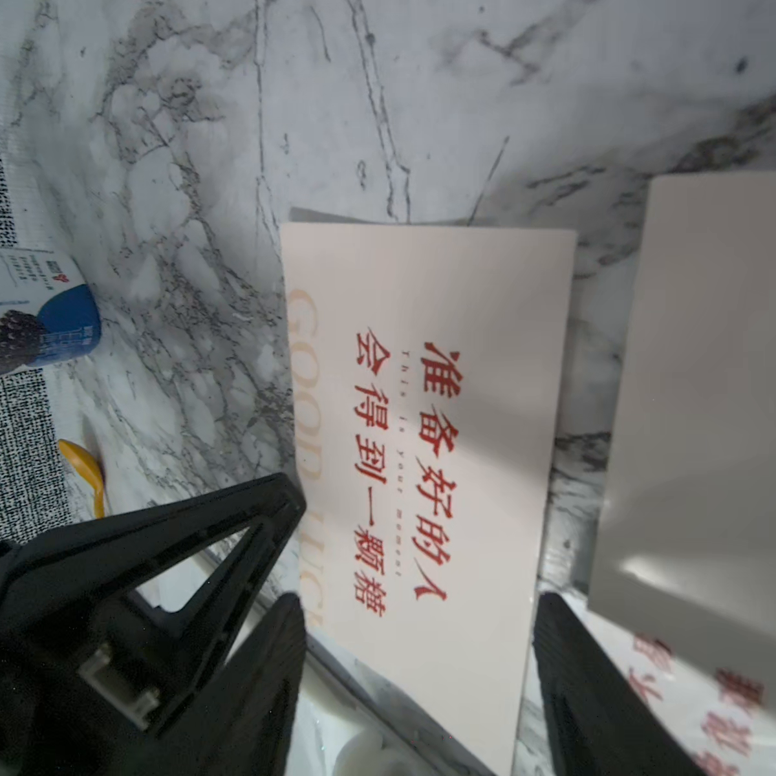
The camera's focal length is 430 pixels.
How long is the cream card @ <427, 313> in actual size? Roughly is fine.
About 0.14 metres.
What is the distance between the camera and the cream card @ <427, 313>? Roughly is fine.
0.11 metres, roughly.
